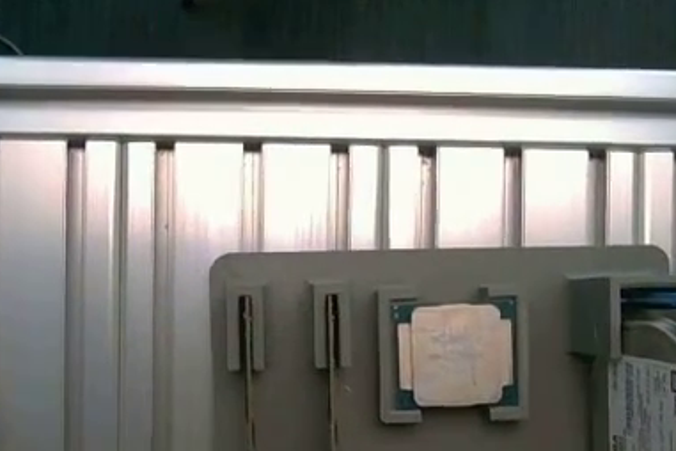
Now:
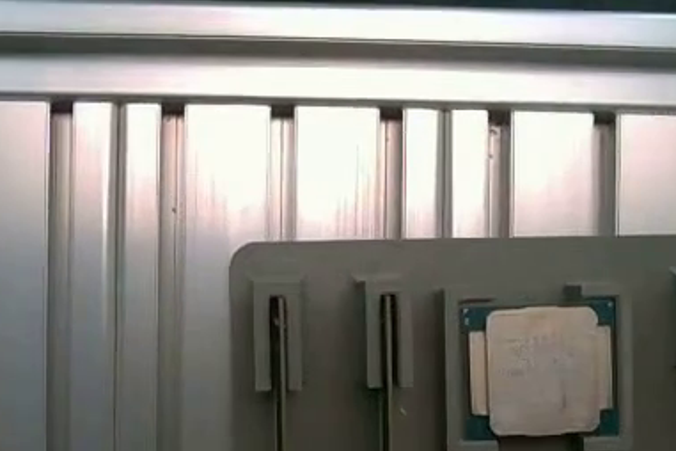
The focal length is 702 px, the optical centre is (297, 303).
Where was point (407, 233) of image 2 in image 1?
[353, 244]
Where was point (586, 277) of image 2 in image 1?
[493, 281]
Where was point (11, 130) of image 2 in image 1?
[36, 163]
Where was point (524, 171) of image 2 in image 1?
[447, 195]
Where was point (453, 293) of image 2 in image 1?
[385, 293]
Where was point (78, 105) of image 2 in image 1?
[90, 143]
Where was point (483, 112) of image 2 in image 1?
[414, 148]
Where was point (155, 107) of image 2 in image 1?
[151, 144]
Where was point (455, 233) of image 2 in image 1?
[391, 244]
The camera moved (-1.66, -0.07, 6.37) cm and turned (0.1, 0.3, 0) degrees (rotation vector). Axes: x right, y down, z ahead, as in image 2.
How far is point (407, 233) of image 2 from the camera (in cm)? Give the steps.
Same point in image 1: (353, 244)
Lens distortion: small
Without the rotation = (353, 244) rotated by (-0.1, -0.3, 0) degrees = (349, 245)
Parallax in x = 349 - 407 = -58 px
Pixels from centre = 349 - 297 = 52 px
Depth = (focal length · move right - pixels from centre · move ahead) / parallax = (702 · (-1.66) - 52 · 6.37) / (-58) = (-1165.32 - 331.24) / (-58) = -1496.56 / (-58) = 25.8 cm
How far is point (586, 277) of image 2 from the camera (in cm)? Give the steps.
Same point in image 1: (493, 281)
Lens distortion: small
Without the rotation = (493, 281) rotated by (-0.1, -0.3, 0) degrees = (489, 282)
Parallax in x = 489 - 586 = -97 px
Pixels from centre = 489 - 297 = 192 px
Depth = (focal length · move right - pixels from centre · move ahead) / parallax = (702 · (-1.66) - 192 · 6.37) / (-97) = (-1165.32 - 1223.04) / (-97) = -2388.36 / (-97) = 24.6 cm
